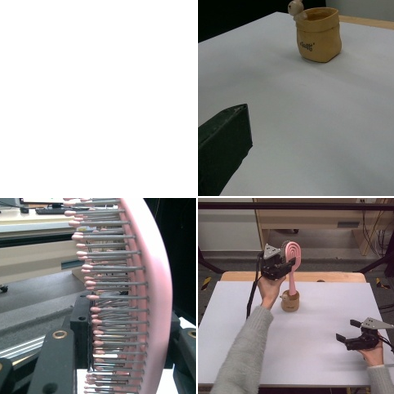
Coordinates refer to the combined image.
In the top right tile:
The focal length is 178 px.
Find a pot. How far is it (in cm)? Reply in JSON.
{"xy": [319, 37], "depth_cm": 29.3}
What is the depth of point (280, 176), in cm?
17.2
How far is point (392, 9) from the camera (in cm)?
131.9
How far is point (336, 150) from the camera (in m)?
0.18
